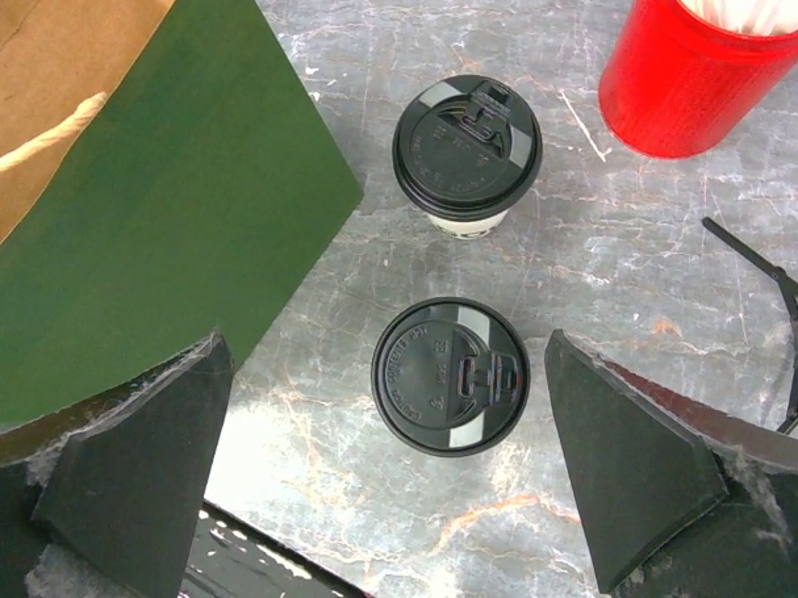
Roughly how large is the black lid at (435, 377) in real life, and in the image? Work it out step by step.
True size ≈ 8.6 cm
Endpoints: (372, 377), (529, 377)
Size in the image = 529 − 372 = 157 px
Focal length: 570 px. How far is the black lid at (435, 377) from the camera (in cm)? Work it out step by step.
Distance = focal length × true size / size in the image = 570 × 8.6 / 157 = 31.2 cm
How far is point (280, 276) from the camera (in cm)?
41.5
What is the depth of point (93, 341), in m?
0.268
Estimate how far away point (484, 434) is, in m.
0.300
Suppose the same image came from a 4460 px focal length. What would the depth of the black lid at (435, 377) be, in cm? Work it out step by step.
Distance = focal length × true size / size in the image = 4460 × 8.6 / 157 = 244.3 cm
